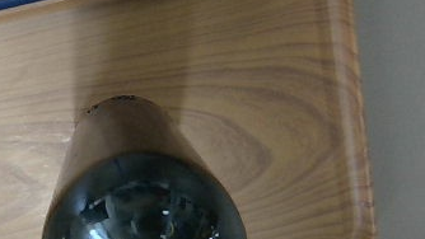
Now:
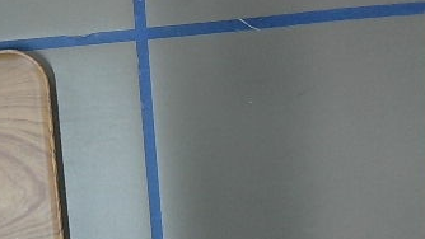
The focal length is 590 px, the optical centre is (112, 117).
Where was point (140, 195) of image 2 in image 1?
out of view
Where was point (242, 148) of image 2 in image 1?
out of view
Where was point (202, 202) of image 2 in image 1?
out of view
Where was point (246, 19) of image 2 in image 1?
out of view
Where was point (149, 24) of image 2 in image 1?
out of view
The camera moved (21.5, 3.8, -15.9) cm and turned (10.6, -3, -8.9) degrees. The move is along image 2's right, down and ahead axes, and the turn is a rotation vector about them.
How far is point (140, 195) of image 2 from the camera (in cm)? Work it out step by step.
In image 1: out of view, so can't triangulate
Depth by eye: about 51.8 cm
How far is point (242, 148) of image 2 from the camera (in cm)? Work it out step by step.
In image 1: out of view, so can't triangulate
Depth by eye: about 50.8 cm
